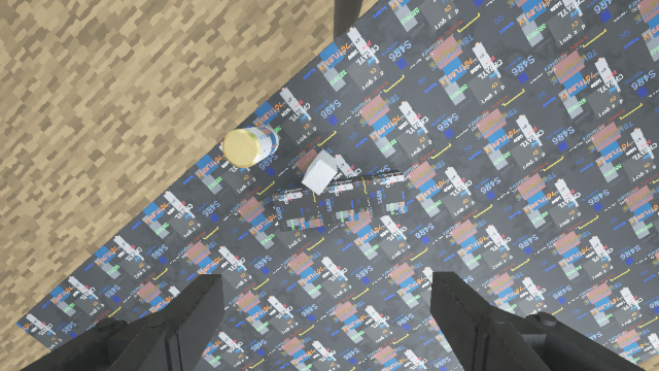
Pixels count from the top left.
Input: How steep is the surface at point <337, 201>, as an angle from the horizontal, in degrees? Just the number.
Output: 0
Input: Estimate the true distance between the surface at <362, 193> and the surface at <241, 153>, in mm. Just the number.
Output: 215
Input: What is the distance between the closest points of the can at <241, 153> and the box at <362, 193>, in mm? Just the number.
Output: 68
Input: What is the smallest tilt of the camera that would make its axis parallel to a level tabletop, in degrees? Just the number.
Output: 76
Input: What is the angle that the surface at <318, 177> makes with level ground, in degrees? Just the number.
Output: 0
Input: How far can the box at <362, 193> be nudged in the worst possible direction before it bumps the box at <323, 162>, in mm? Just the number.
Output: 9
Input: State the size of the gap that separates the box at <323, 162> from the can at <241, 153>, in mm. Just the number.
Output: 67
